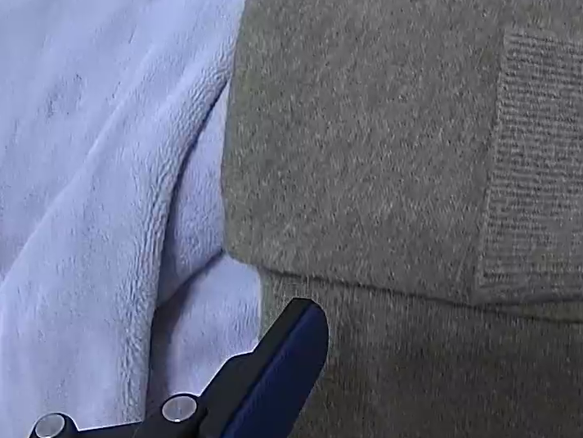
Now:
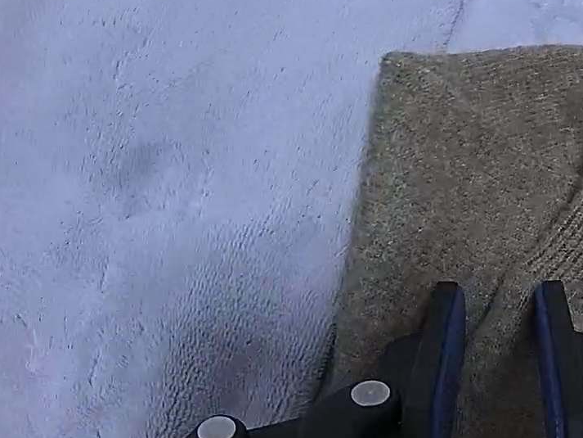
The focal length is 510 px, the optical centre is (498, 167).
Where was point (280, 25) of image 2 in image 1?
out of view
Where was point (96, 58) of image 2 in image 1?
out of view
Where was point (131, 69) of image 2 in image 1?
out of view
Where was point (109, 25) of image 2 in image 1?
out of view
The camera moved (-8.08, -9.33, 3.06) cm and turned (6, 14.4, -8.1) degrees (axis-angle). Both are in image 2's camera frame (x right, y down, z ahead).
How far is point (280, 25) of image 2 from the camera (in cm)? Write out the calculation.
In image 1: out of view, so can't triangulate
Depth by eye ≈ 13.4 cm
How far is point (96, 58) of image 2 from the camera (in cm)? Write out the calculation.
In image 1: out of view, so can't triangulate
Depth by eye ≈ 11.0 cm
